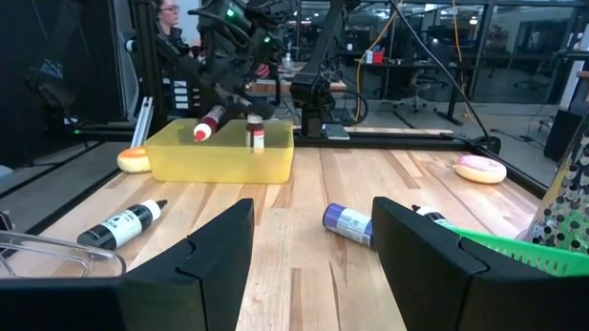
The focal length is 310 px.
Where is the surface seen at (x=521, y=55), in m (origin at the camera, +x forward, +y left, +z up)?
(4.273, -3.158, 1.526)

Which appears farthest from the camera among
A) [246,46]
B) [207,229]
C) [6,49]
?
[6,49]

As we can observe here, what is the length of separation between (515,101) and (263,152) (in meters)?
5.185

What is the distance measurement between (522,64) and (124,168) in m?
5.317

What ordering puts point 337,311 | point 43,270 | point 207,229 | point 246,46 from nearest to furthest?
1. point 207,229
2. point 337,311
3. point 43,270
4. point 246,46

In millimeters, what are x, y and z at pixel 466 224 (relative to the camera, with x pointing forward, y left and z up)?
(436, -241, -83)

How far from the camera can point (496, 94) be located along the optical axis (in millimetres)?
4475

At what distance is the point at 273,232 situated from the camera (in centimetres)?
41.0

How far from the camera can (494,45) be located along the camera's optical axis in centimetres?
428.3

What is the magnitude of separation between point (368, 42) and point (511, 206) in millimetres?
4145

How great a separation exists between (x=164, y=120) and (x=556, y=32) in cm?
534.3

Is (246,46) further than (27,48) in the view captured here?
No

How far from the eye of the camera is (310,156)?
2.202 ft

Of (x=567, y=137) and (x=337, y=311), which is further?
(x=567, y=137)

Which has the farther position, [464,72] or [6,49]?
[464,72]

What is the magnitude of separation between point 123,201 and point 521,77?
5372mm

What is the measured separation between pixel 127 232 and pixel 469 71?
199.95 inches

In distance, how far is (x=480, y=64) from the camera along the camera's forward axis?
438.0 cm

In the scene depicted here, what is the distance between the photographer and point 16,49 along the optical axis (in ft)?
7.900

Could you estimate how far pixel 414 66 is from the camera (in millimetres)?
4301

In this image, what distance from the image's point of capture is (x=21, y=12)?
2.453 metres

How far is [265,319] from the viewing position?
283 mm

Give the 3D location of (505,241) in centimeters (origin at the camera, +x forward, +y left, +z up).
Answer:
(30.3, -20.6, -7.5)
